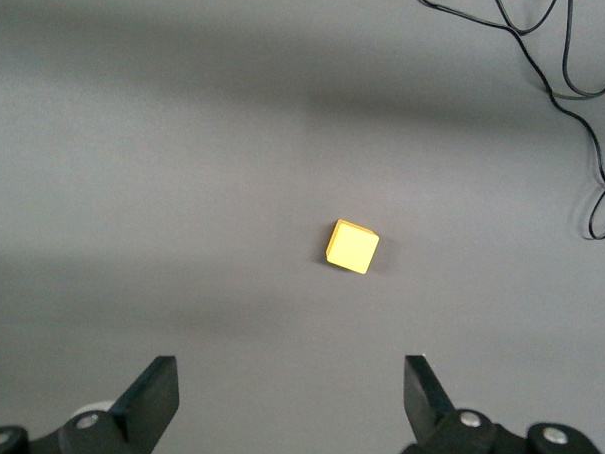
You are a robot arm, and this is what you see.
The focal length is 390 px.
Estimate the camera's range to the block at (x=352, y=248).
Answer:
I'd estimate 464 mm.
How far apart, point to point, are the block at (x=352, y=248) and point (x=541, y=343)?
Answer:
Roughly 313 mm in a straight line.
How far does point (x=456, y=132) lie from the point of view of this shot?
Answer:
Around 497 mm.
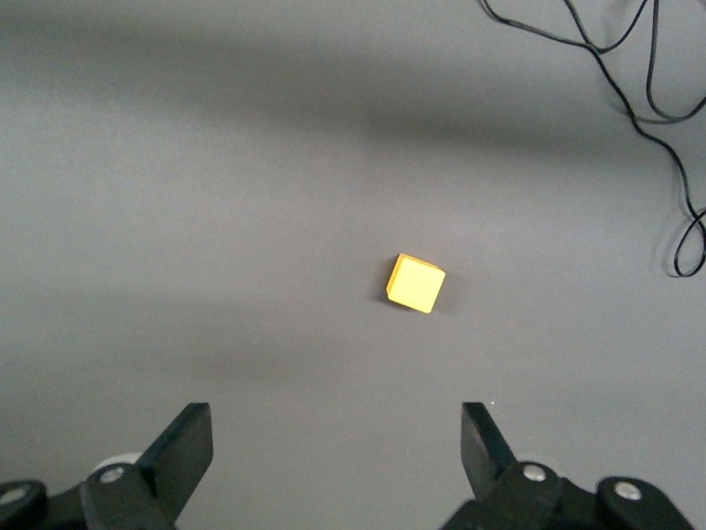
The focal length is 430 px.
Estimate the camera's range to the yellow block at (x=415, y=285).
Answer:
I'd estimate 470 mm.
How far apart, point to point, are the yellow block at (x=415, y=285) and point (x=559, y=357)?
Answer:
Roughly 221 mm in a straight line.
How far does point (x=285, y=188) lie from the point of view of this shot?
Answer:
Around 509 mm.
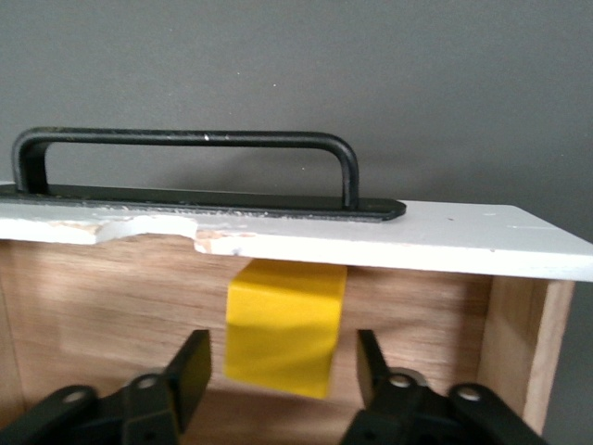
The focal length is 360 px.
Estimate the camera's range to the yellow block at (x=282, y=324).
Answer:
I'd estimate 148 mm.
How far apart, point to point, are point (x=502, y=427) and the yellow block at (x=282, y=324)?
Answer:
Roughly 83 mm in a straight line.
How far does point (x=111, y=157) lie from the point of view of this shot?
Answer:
Around 317 mm.
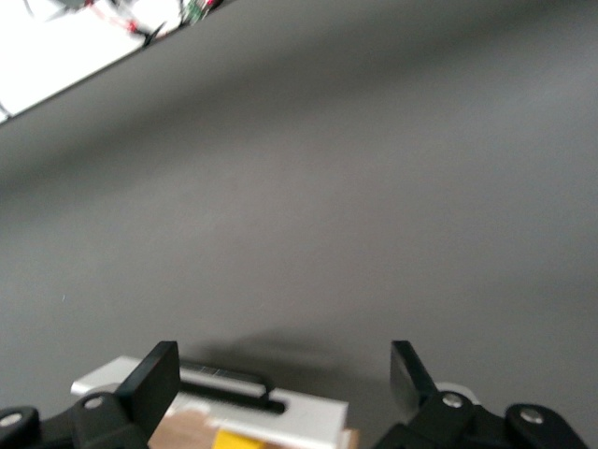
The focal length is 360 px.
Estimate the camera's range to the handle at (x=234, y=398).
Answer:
I'd estimate 411 mm.
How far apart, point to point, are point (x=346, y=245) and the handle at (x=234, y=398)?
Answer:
Roughly 244 mm in a straight line.
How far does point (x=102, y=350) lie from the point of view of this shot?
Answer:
Around 622 mm.
